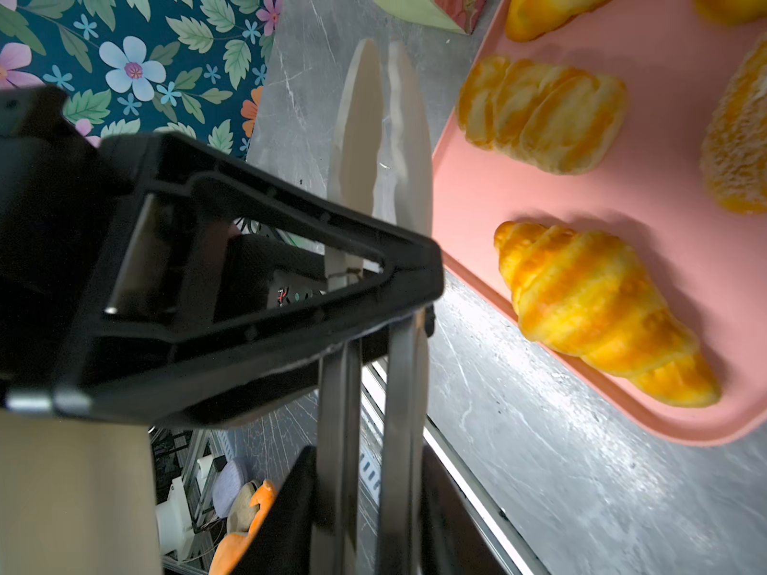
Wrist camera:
Question: Which sideways direction should the gripper take to stay clear of the pink tray near (725, 262)?
Answer: left

Question: Which lateral direction decreases the gripper's distance from the croissant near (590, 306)?
Answer: right

Question: If the gripper has to get closer to the pink tray near (725, 262), which way should it move vertically in the image, down or up?
Answer: up

